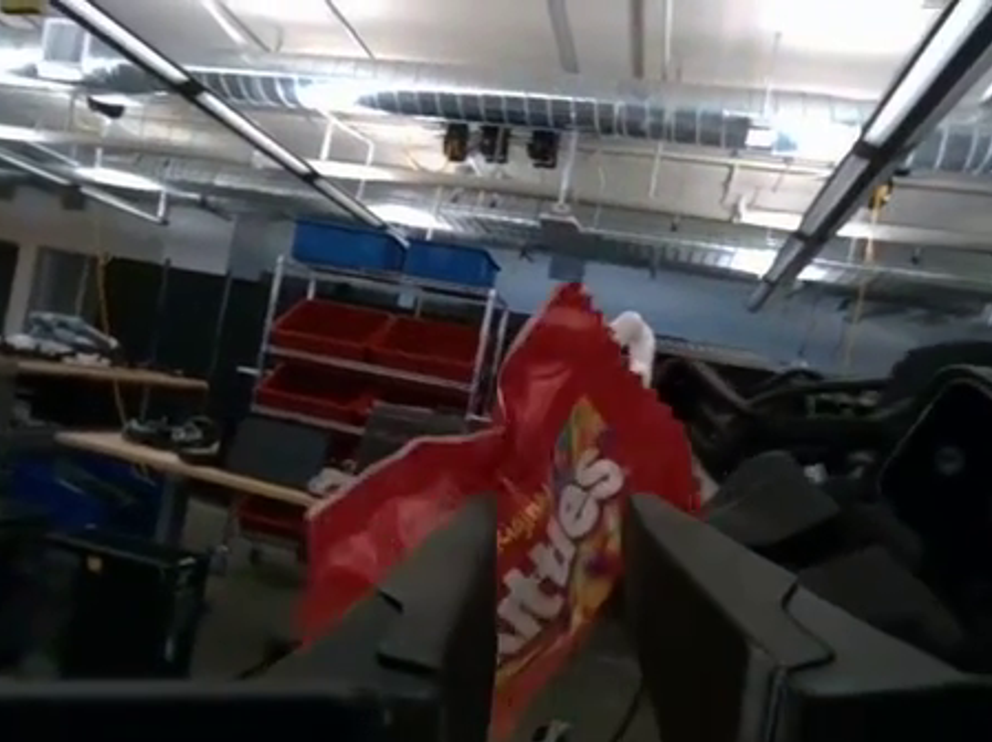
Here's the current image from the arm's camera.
Would you say the red candy packet @ (584,444) is less than 0.04m from the gripper's fingertips? Yes or no?
Yes.
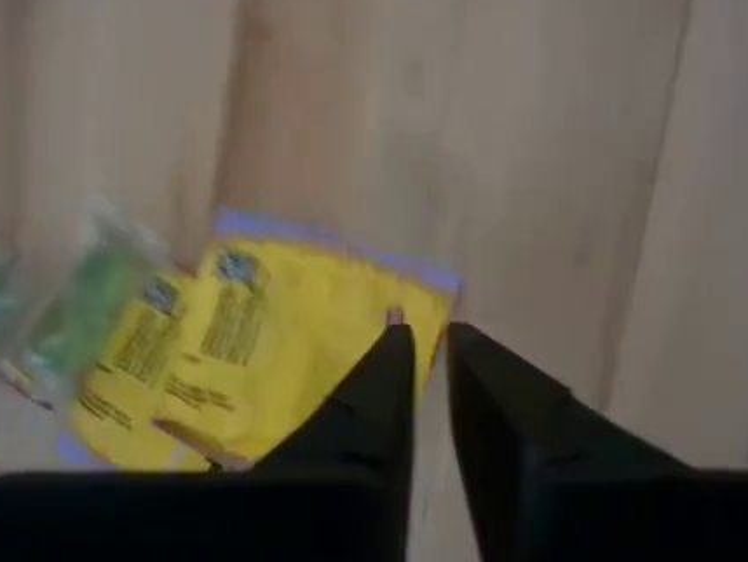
Would you say the yellow candy packet @ (293,297) is less than 0.03m from the gripper's fingertips? Yes or no?
No.
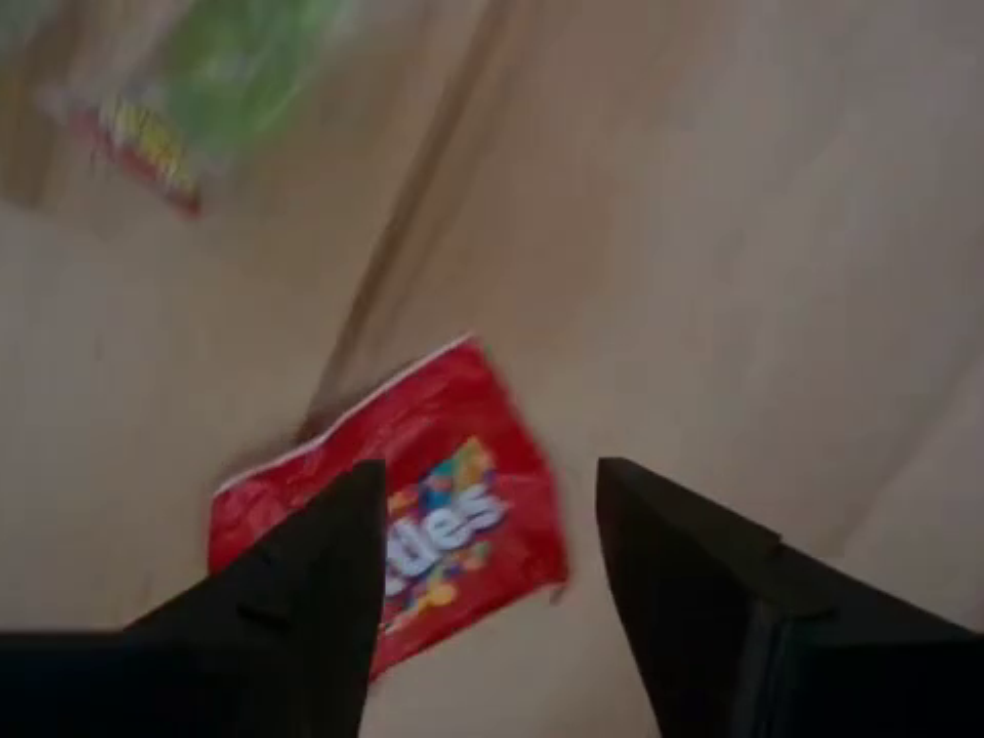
Would you say the red candy packet @ (474,542) is less than 0.06m from the gripper's fingertips? Yes or no?
Yes.
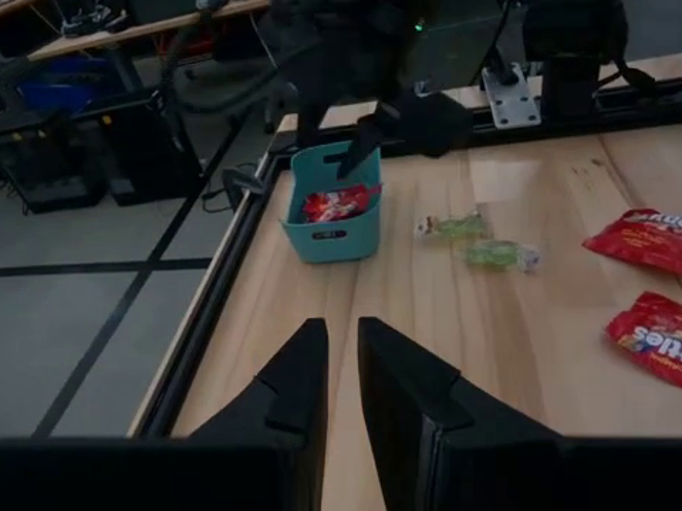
Would you say the red candy packet @ (652,239) is less than 0.65m from the gripper's fingertips? Yes or no?
Yes.
